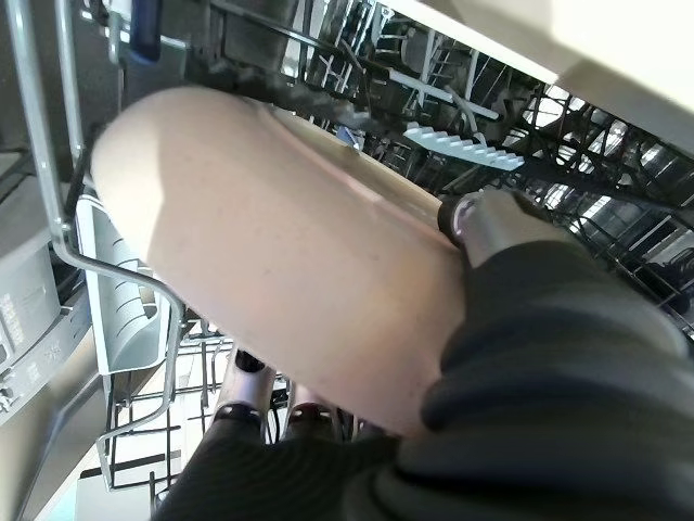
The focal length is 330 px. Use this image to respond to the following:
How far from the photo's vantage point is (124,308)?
0.846 ft

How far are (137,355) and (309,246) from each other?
0.275m

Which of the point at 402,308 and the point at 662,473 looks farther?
the point at 402,308

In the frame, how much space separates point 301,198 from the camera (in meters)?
0.082

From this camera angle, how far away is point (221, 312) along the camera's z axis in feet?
0.264

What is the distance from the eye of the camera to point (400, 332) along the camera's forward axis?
76mm

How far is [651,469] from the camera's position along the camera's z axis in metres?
0.038

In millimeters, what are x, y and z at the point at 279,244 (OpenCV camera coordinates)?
(-15, -4, 79)

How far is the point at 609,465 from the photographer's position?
3.9cm

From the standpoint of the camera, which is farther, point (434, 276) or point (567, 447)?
point (434, 276)

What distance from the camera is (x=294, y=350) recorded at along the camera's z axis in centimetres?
7.9

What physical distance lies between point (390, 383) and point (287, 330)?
2.7cm

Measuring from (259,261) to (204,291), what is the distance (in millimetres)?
16

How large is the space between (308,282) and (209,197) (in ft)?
0.105

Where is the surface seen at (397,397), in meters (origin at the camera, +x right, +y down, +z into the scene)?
(0.013, 0.031, 0.076)

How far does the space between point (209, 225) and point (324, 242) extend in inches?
1.11

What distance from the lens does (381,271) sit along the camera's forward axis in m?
0.078

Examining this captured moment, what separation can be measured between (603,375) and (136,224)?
9.7cm

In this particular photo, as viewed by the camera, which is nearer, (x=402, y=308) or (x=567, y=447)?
(x=567, y=447)

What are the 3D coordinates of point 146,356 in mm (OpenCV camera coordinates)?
(-167, 81, 285)

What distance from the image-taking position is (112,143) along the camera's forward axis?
0.287 feet
